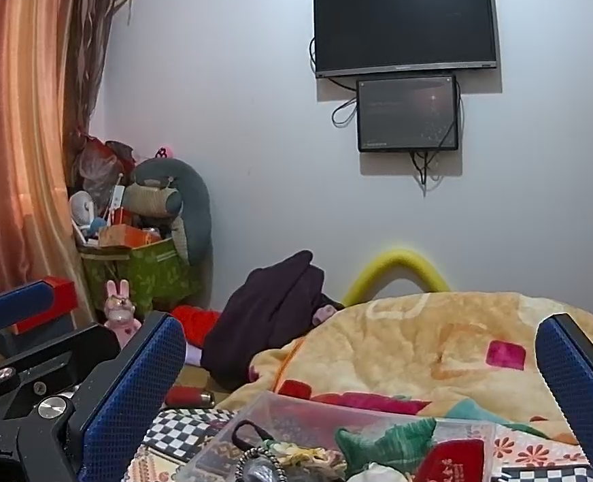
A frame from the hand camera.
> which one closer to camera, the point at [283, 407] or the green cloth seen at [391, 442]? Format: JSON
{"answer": "green cloth seen at [391, 442]"}
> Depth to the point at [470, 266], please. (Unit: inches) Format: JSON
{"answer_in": 64}
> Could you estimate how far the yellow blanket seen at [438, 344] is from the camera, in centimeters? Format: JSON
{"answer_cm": 87}
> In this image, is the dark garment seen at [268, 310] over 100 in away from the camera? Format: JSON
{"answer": false}
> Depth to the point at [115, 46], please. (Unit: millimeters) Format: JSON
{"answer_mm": 2105}
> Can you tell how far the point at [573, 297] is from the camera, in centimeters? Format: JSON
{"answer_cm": 146}
